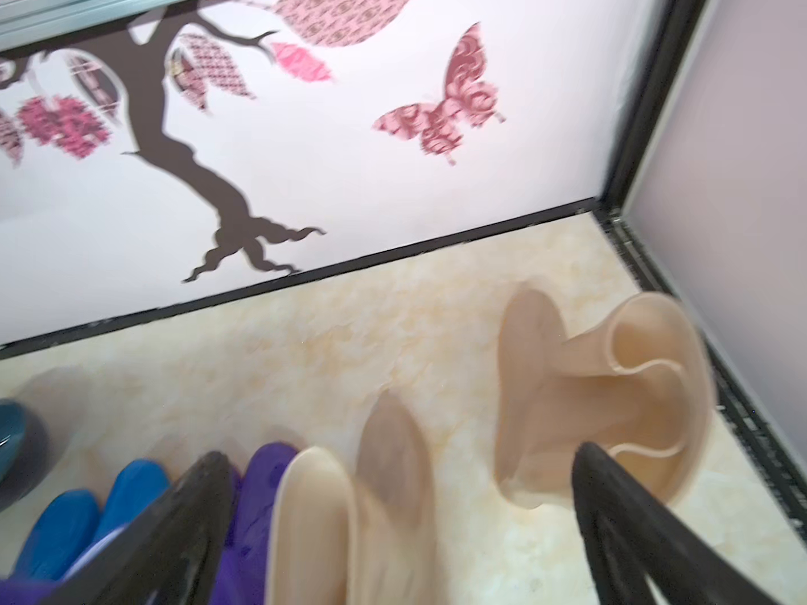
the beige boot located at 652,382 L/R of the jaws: Right
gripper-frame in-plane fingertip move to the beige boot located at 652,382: 16 cm to the right, 9 cm down
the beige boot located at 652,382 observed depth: 24 cm
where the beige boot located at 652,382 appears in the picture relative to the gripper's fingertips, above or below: Above
